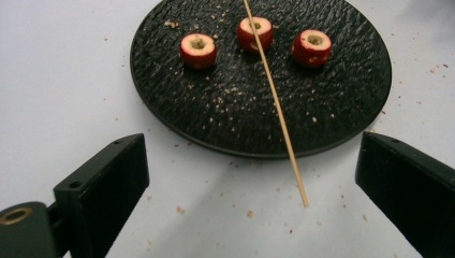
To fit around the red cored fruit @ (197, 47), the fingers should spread one inch.
